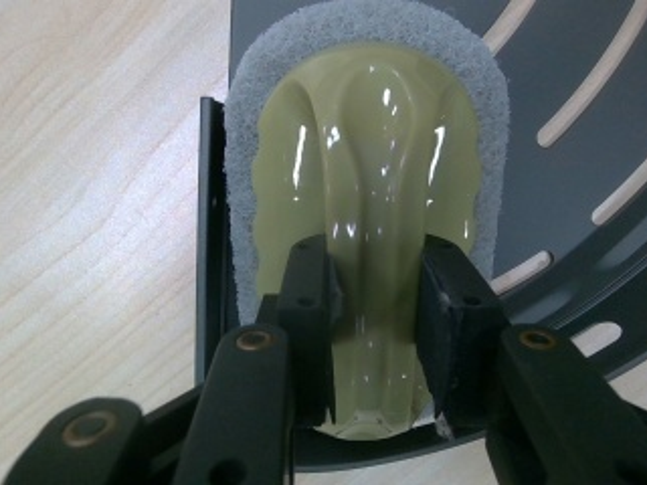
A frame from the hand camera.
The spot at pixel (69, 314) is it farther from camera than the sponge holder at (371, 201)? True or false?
true
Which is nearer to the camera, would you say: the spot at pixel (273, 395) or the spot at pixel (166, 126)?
spot at pixel (273, 395)
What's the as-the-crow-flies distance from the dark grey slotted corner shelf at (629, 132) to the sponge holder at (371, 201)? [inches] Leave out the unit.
5.4
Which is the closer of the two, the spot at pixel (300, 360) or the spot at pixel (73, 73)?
spot at pixel (300, 360)
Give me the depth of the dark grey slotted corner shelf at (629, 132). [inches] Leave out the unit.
6.6
